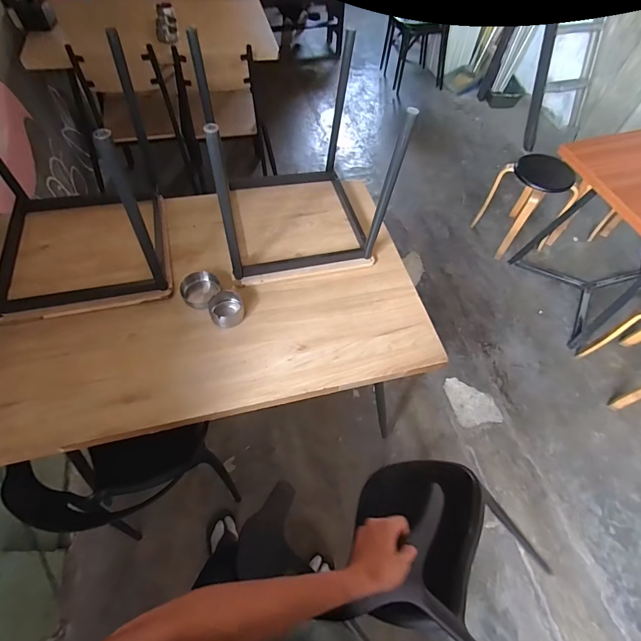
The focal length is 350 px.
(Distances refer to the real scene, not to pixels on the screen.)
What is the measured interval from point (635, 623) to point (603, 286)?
1.46m

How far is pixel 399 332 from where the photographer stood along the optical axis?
90.4 cm

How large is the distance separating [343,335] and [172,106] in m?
1.87

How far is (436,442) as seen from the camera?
1.51 metres

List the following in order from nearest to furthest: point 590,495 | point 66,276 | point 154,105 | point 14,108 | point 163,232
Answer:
point 66,276
point 163,232
point 590,495
point 14,108
point 154,105

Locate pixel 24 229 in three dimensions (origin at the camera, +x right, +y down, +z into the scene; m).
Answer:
(-0.807, -0.247, 0.966)

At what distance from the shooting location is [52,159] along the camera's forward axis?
1.80 metres

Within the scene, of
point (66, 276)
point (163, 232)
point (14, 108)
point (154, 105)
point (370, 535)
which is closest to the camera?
point (370, 535)

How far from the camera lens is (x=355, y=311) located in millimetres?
930

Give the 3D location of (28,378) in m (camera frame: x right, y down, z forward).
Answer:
(-0.613, 0.121, 0.743)

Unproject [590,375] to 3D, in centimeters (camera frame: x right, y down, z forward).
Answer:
(126.3, 25.5, 166.0)

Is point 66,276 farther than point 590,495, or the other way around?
point 590,495

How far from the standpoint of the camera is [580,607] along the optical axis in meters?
1.24

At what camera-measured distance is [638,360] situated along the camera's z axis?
5.811 feet

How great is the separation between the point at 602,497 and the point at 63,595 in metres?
1.98

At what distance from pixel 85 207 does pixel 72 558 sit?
1153 millimetres

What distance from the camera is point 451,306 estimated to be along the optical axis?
6.199 ft

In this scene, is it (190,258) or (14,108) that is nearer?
(190,258)

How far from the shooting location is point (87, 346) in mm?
814

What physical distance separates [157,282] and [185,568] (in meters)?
1.02

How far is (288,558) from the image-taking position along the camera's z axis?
2.603 ft

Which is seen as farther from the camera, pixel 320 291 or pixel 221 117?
pixel 221 117

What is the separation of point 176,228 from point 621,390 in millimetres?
1957
